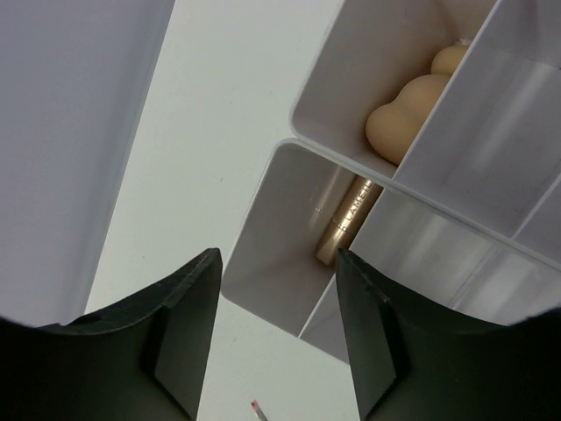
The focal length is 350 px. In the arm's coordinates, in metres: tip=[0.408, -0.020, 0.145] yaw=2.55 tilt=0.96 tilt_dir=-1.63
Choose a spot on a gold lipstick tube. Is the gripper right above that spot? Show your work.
Gold lipstick tube: at (361, 196)
Where the gripper would land: (361, 233)
Gap right in the image ≈ 0.002 m
Gap up in the image ≈ 0.023 m
Image right, in the arm's axes = (cos(yaw), sin(yaw)) = (cos(2.55), sin(2.55)) = (-0.830, 0.558)
Image up, in the arm's axes = (-sin(yaw), cos(yaw)) = (-0.558, -0.830)
Move = gap right × image right + gap up × image up = 0.002 × (-0.830, 0.558) + 0.023 × (-0.558, -0.830) = (-0.014, -0.018) m
Target = tip + move = (0.408, -0.020) + (-0.014, -0.018) = (0.394, -0.038) m
Length of the move = √((-0.014)² + (-0.018)²) = 0.023 m
Lined up (within 0.02 m)? 0.023 ≥ 0.02, so no
